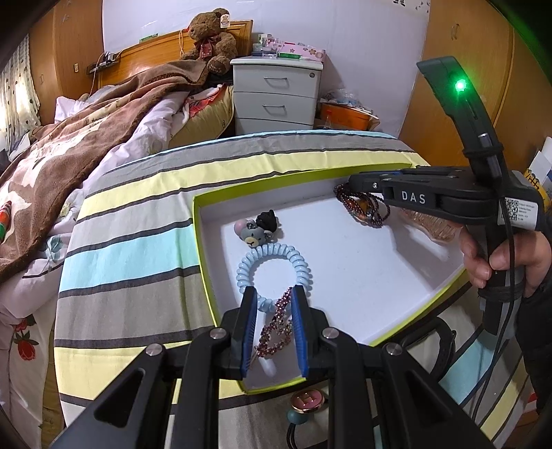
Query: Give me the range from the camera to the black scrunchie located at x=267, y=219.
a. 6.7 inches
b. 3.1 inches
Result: a. 6.7 inches
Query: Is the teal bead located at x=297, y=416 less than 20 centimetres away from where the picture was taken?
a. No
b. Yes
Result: b. Yes
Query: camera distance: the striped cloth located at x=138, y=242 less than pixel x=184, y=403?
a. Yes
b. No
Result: b. No
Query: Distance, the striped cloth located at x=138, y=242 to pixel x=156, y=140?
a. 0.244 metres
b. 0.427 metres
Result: b. 0.427 metres
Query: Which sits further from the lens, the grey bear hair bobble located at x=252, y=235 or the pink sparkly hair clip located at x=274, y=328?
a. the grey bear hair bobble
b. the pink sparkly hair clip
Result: a. the grey bear hair bobble
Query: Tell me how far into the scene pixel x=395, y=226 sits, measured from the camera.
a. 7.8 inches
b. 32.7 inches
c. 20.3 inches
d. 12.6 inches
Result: a. 7.8 inches
